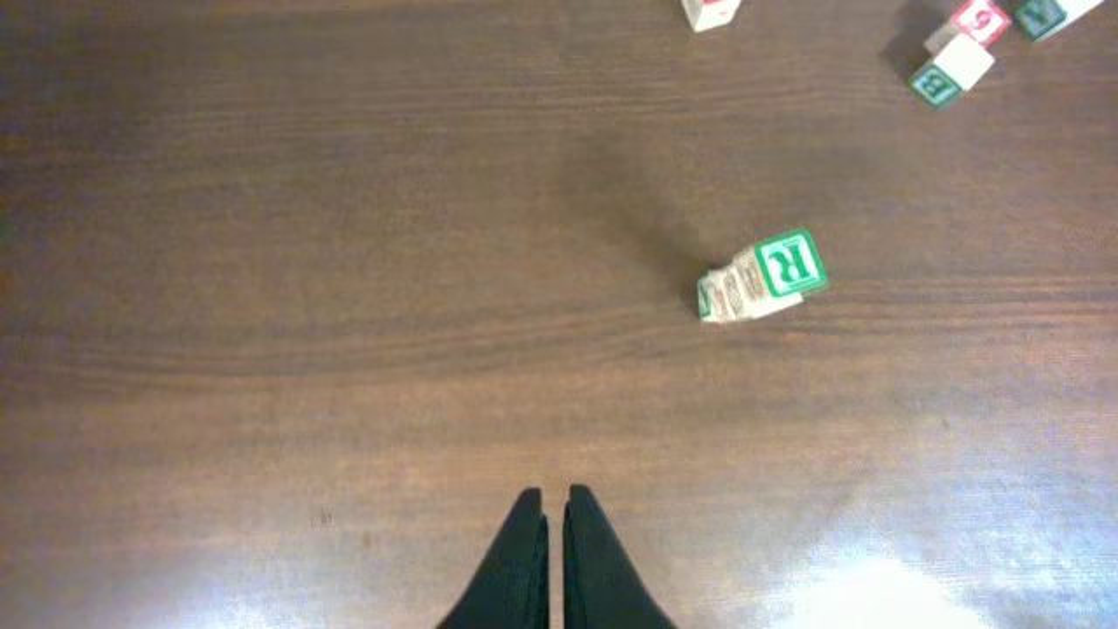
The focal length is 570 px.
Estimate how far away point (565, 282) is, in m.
0.397
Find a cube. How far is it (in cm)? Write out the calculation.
Location: (949, 76)
Edge pixels: (935, 54), (968, 90)
Span in pixels = sqrt((968 - 935)^2 + (90 - 54)^2) = 49 px
Real span: about 3.4 cm
Depth = focal length * real span / span in pixels = 570 * 3.4 / 49 = 39.6 cm
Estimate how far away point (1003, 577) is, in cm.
37.8
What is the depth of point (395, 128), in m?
0.409
